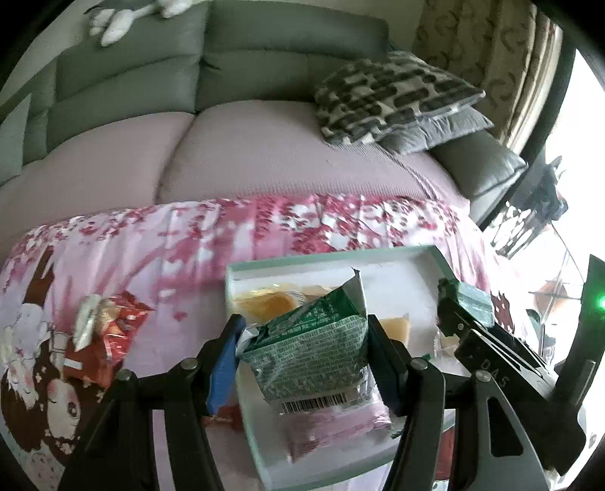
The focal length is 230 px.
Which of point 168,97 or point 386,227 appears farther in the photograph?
point 168,97

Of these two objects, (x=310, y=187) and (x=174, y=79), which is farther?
(x=174, y=79)

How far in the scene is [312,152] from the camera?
0.447 metres

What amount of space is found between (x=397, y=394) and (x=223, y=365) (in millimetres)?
63

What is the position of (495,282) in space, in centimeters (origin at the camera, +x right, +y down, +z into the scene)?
(37.0, 4.2, 32.6)

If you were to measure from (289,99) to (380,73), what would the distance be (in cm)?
40.1

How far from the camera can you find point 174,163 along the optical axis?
419mm

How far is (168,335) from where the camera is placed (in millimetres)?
208

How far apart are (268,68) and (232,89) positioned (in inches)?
5.84

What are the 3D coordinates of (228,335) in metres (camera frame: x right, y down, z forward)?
(-0.031, 0.032, 0.093)

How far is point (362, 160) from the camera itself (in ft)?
1.512

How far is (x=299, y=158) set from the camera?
0.430 metres

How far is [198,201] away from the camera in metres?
0.338

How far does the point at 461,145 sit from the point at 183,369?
2.538ft

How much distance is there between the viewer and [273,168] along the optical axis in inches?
15.97

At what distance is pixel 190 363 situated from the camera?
72 millimetres

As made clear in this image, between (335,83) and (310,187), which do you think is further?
(335,83)

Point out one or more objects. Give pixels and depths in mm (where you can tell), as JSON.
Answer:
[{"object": "green snack packet", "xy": [314, 351], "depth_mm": 95}, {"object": "white tray", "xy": [340, 261], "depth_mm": 283}, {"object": "grey sofa", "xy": [227, 76], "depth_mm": 601}, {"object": "red snack bag", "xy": [102, 336]}]
